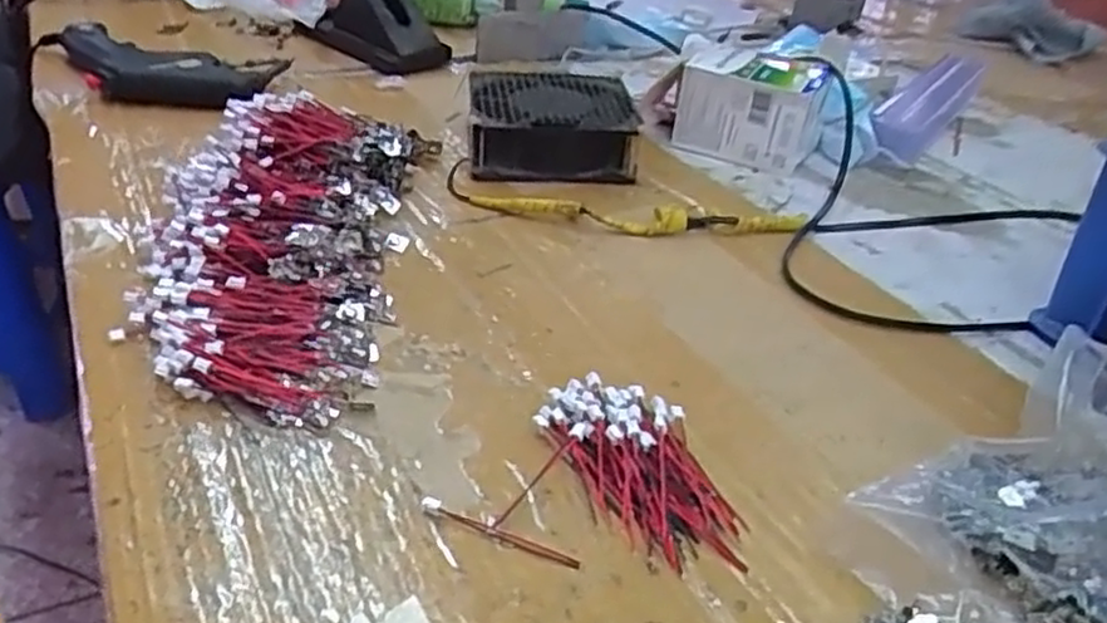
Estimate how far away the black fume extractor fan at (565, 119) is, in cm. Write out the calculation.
Edge pixels: (468, 123), (640, 126)
True size ≈ 12.4 cm
Apparent size = √((640 - 468)² + (126 - 123)²) = 172 px
Focal length ≈ 870 px
Distance = focal length × true size / apparent size = 870 × 12.4 / 172 = 62.7 cm
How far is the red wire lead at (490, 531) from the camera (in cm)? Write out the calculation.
Edge pixels: (420, 502), (578, 568)
True size ≈ 6.4 cm
Apparent size = √((578 - 420)² + (568 - 502)²) = 171 px
Distance = focal length × true size / apparent size = 870 × 6.4 / 171 = 32.6 cm
